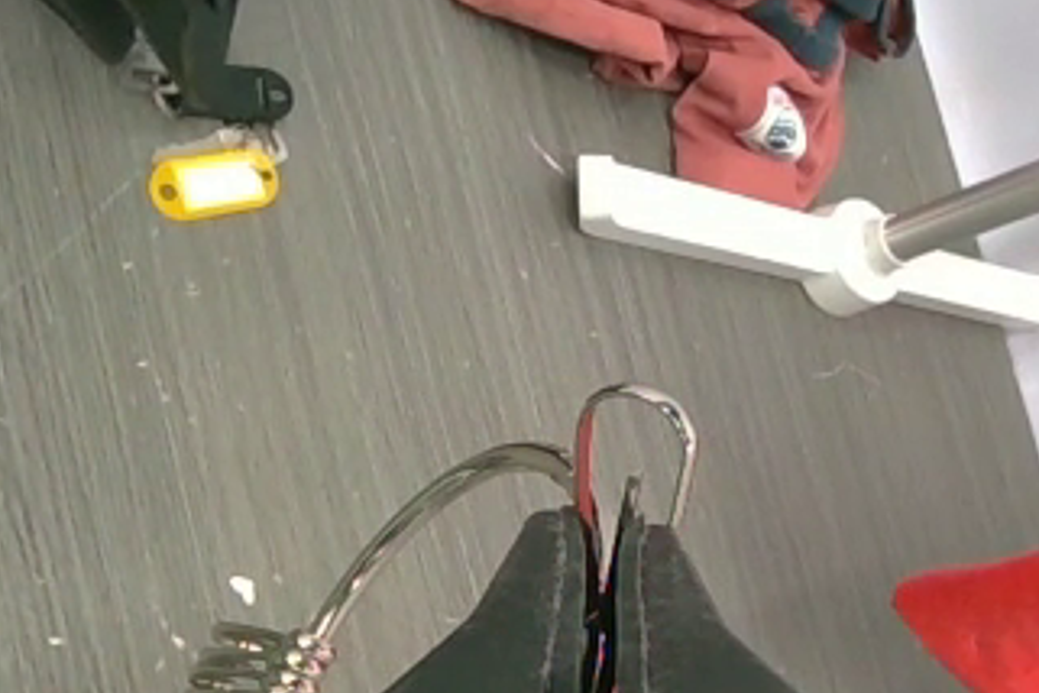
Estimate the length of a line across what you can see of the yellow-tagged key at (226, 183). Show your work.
Physical span ≈ 4.6 cm
Endpoints: (150, 191), (275, 178)
Span in pixels = √((275 − 150)² + (191 − 178)²) = 126 px
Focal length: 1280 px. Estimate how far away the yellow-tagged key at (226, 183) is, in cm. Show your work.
Depth = focal length × physical span ÷ span in pixels = 1280 × 4.6 ÷ 126 = 46.7 cm
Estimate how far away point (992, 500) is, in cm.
72.3
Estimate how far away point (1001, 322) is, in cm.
76.5
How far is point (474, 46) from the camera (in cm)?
55.8
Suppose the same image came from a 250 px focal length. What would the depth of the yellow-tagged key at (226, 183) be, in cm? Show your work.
Depth = focal length × physical span ÷ span in pixels = 250 × 4.6 ÷ 126 = 9.1 cm
